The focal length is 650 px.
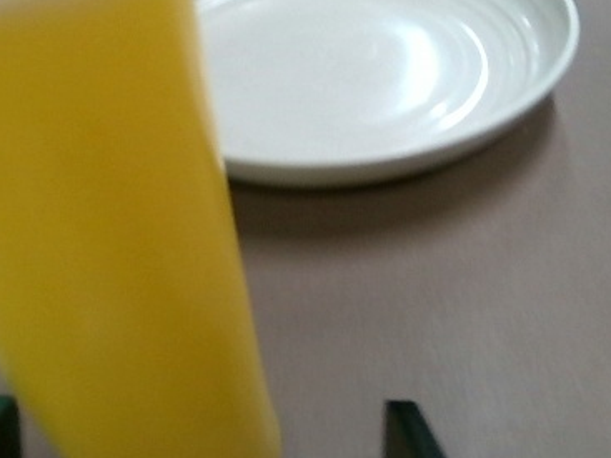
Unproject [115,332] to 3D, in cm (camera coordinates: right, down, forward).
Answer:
(-2.5, 1.4, 8.4)

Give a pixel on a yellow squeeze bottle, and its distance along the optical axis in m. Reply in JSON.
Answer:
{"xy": [49, 162], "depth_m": 0.063}

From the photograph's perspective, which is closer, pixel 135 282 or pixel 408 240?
pixel 135 282

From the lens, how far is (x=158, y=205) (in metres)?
0.075

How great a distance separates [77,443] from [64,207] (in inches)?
2.19

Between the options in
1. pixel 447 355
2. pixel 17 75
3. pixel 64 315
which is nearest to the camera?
pixel 17 75

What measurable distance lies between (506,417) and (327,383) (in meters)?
0.045

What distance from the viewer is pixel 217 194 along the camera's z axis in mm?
92

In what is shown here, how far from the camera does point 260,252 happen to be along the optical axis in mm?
206

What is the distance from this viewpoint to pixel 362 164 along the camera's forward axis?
193mm

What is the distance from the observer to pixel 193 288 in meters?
0.089

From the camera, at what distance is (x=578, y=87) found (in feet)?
0.859

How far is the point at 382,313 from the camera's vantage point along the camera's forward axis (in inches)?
7.46

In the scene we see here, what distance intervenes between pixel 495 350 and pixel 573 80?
0.138 metres

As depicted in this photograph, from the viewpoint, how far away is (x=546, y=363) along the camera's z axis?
177mm

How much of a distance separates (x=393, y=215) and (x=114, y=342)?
142 mm

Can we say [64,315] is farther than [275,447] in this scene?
No

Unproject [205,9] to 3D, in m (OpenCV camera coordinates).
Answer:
(-0.049, -0.107, 0.305)
